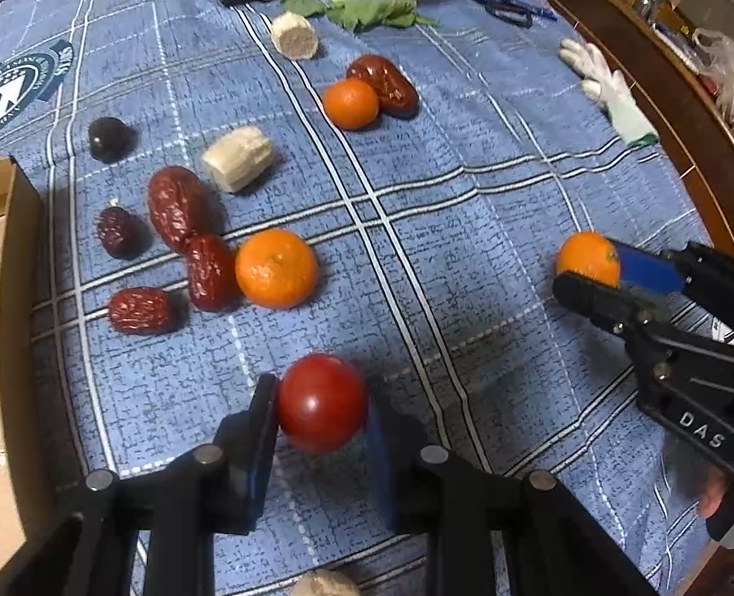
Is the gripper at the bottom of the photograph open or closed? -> The gripper is partly open, with its jaws on either side of a round red fruit.
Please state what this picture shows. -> The picture shows two grippers above a blue patterned cloth on which assorted fruits and other small items are scattered.
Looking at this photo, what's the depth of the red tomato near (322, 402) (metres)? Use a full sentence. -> From the lens, the red tomato near (322, 402) is about 0.101 m away.
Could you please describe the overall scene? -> A table is covered with a blue cloth bearing white and dark stripes, and small orange citrus fruits, wrinkled reddish-brown fruits resembling dates, pale chunks and a dark round item are spread across it. A black gripper at the bottom has its jaws around a round red fruit, while another gripper on the right is at a small orange fruit. The edge of a brown box is visible on the left, and a pale glove lies near the upper right.
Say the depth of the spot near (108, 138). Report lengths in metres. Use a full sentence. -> The distance between the lens and the spot near (108, 138) is 0.144 m.
